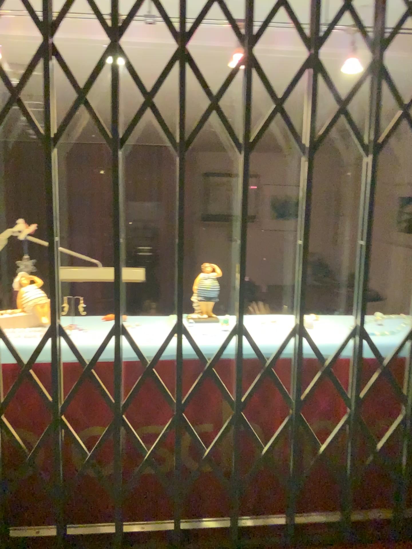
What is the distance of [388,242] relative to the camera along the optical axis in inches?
152

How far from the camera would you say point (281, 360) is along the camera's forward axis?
1247 mm

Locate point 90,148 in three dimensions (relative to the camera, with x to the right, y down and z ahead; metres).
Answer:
(-1.01, -1.05, 4.00)

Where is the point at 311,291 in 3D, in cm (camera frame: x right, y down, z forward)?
(100, 22, 432)

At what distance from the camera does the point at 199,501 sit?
49.0 inches

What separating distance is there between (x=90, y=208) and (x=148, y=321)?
305 cm

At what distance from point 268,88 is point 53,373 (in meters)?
0.87

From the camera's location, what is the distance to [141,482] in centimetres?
123

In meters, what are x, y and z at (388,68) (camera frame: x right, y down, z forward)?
(0.79, -0.86, 1.96)

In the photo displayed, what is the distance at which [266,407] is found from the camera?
1.21m

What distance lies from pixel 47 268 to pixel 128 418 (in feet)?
1.51

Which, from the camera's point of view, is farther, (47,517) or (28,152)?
(28,152)

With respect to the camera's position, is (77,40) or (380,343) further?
(77,40)

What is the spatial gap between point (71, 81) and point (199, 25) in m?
0.87

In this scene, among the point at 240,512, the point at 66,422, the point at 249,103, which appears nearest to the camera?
the point at 249,103

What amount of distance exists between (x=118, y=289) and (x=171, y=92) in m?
1.71

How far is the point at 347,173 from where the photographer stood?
4.62 meters

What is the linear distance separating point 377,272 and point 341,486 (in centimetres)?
297

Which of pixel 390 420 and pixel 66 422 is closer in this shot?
pixel 66 422

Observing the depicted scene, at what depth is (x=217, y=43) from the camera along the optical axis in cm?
180

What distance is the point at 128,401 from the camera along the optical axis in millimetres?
1182

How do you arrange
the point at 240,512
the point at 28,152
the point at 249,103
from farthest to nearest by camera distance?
the point at 28,152, the point at 240,512, the point at 249,103

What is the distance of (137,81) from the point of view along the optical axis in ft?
3.38
